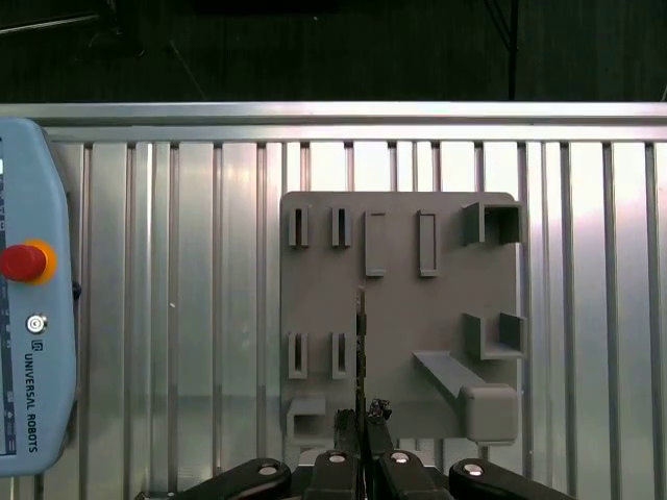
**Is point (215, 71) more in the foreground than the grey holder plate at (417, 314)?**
no

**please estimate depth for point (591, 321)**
That's 36.9 centimeters.

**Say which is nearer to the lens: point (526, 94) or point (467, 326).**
Looks like point (467, 326).

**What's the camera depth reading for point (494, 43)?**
The depth is 117.2 centimeters.

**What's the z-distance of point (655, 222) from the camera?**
Close to 37.4 centimeters.

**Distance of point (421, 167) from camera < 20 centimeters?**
no

